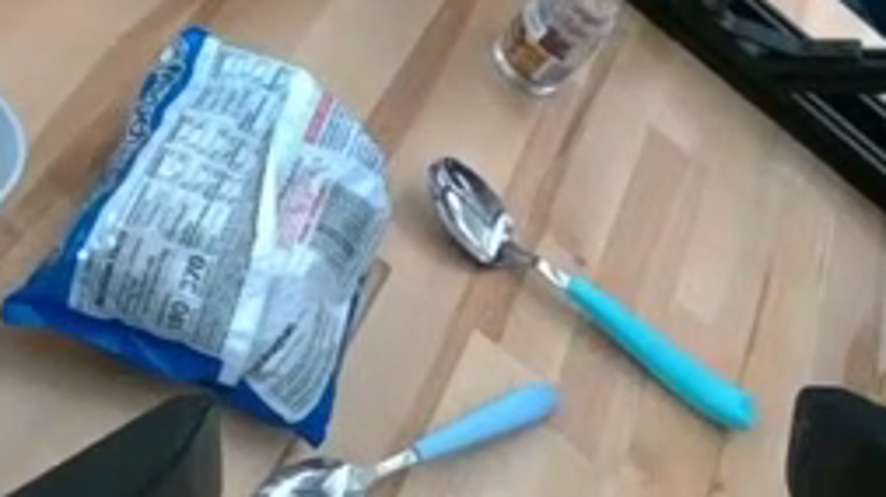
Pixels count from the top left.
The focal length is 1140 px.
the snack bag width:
0.099 meters.
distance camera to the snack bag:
0.379 meters.
